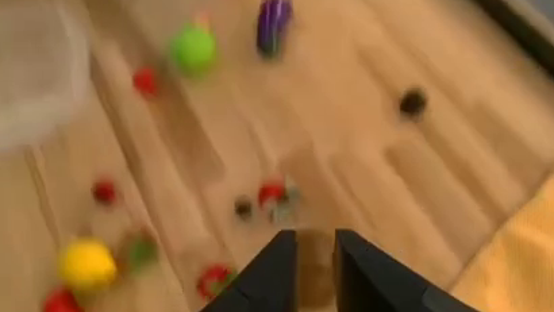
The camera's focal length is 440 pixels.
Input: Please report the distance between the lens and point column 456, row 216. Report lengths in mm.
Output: 390 mm
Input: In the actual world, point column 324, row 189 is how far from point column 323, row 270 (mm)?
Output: 96 mm
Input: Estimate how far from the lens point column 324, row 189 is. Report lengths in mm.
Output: 417 mm
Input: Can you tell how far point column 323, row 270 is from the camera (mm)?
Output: 340 mm
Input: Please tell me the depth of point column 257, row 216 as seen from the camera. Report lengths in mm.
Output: 414 mm
